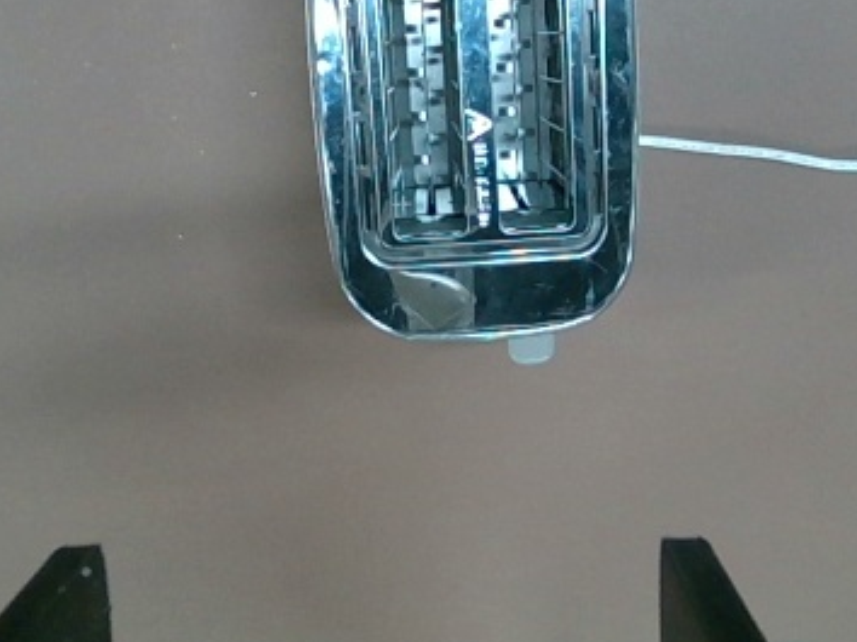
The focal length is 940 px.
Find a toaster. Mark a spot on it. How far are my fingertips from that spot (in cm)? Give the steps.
Where the fingertips would meet: at (384, 558), depth ~ 16.4 cm
Toaster: at (473, 76), depth ~ 44.6 cm
Ahead = object depth - fingertip depth = 44.6 - 16.4 = 28.2 cm
Right of the fingertips ~ 2.4 cm
Down from the fingertips ~ -12.7 cm
Straight-line distance = sqrt(ahead**2 + right**2 + down**2) = sqrt(28.2**2 + 2.4**2 + (-12.7)**2) = 31.0 cm
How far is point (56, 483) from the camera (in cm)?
67.0
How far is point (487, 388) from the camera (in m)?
0.66
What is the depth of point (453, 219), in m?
0.46
